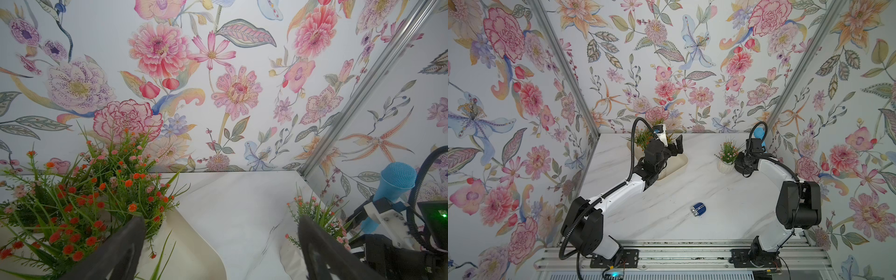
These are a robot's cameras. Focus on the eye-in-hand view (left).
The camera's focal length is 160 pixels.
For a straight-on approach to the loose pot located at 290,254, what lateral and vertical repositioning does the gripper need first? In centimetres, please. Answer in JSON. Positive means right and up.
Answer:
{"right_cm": 16.6, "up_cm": -32.0}
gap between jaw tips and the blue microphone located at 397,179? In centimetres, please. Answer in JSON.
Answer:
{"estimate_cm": 41.8}
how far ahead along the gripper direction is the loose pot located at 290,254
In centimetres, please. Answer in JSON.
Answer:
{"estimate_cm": 15.5}
